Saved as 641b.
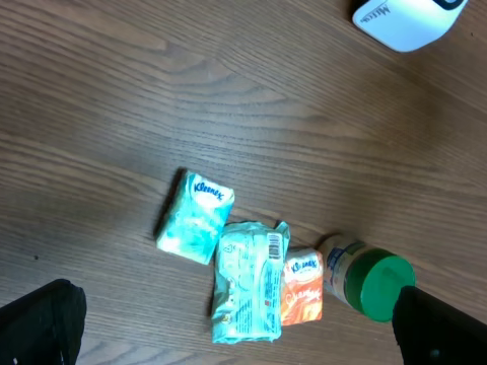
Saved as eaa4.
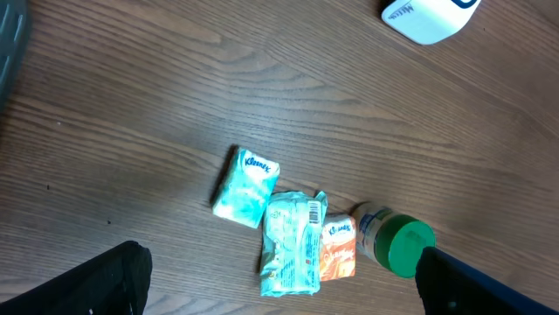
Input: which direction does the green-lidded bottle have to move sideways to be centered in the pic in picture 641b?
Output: left
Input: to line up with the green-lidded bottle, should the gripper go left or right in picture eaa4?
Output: right
